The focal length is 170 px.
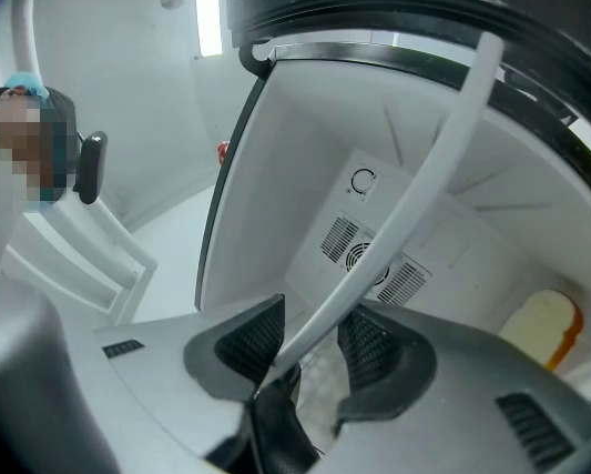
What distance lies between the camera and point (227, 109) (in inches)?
63.53

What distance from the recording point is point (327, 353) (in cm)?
29.0

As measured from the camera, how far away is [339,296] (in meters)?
0.075

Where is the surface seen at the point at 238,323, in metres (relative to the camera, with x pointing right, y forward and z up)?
(-0.025, 0.070, -0.038)

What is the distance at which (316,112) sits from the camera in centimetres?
16.1

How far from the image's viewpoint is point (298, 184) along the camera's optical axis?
9.52 inches

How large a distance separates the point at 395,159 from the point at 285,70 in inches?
6.91

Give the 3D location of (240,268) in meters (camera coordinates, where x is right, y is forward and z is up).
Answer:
(-0.091, 0.274, -0.052)

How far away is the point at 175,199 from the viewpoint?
1527 millimetres

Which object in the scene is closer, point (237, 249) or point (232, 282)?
point (237, 249)

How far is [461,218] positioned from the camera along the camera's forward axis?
0.175 metres

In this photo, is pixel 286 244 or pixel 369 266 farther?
pixel 286 244

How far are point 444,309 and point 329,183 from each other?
0.294 m

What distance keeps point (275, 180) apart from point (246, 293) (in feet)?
0.771

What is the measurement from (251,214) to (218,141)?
7.100 ft

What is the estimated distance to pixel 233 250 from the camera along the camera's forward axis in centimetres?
23.8

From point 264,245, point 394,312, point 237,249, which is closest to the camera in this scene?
point 394,312
